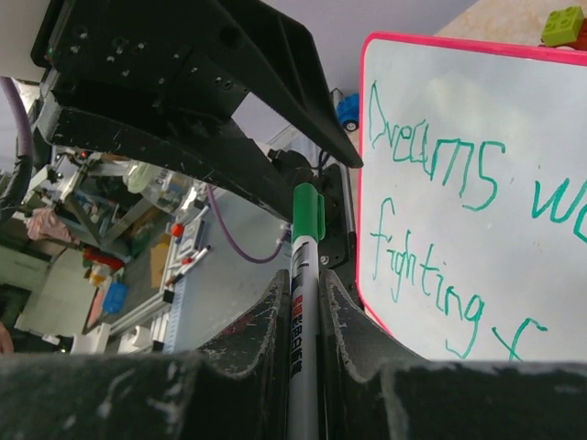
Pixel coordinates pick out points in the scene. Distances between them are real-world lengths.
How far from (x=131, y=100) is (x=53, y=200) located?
3403 mm

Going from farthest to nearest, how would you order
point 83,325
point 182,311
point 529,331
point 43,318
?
point 43,318 > point 83,325 > point 182,311 > point 529,331

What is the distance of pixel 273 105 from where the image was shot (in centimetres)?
17.0

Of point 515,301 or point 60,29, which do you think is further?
point 515,301

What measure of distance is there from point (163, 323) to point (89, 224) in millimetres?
3128

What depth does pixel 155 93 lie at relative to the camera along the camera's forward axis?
183 mm

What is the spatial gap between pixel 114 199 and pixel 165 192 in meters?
3.03

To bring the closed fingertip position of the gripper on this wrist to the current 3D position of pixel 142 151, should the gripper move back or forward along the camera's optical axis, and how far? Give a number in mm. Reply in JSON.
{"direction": "forward", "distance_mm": 36}

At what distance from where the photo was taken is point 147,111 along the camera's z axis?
180mm

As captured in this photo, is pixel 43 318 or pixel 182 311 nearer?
pixel 182 311

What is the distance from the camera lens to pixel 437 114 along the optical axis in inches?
11.02

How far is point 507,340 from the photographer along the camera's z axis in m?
0.26

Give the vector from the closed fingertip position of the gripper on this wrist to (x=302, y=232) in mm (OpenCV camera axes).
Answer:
(-2, -16, 19)

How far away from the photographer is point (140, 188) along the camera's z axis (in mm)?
1022

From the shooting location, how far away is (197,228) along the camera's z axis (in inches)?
37.66

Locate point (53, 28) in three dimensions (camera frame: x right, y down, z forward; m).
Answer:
(-0.089, -0.071, 0.153)

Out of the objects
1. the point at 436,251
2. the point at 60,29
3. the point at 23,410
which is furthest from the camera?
the point at 436,251

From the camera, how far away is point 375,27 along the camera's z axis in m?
0.70

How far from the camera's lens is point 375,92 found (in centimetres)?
35.2

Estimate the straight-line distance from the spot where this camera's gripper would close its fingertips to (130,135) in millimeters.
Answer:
100

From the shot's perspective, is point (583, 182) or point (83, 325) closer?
point (583, 182)

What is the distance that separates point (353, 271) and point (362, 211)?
14.5cm

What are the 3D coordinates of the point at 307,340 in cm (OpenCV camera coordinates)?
(0.4, 3.2, 10.4)

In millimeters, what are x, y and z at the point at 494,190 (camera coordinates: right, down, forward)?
(128, -19, 244)

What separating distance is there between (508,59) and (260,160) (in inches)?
5.87

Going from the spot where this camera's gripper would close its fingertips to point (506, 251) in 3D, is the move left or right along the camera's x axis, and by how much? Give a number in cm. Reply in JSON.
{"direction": "right", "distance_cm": 13.0}

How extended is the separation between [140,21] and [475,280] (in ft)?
0.84
